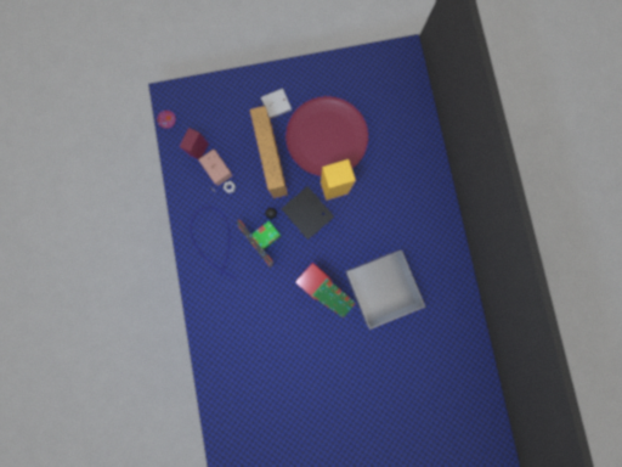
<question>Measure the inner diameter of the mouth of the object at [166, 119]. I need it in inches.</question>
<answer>approximately 2.3 inches</answer>
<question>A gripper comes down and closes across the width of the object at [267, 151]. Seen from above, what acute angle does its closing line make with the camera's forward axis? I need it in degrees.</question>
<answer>approximately 77°</answer>
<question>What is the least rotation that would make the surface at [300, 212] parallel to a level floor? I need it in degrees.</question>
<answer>approximately 0°</answer>
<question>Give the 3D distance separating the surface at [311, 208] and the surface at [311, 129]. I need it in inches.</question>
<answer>approximately 10.7 inches</answer>
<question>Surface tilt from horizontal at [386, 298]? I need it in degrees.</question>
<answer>approximately 0°</answer>
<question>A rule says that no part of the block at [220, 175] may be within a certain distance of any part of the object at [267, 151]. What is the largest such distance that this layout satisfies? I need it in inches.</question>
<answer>approximately 4.6 inches</answer>
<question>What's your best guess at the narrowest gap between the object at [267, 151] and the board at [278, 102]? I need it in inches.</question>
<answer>approximately 0.8 inches</answer>
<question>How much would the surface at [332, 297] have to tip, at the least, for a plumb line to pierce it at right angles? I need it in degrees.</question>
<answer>approximately 53°</answer>
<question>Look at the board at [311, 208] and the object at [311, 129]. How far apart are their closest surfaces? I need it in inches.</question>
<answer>approximately 1.7 inches</answer>
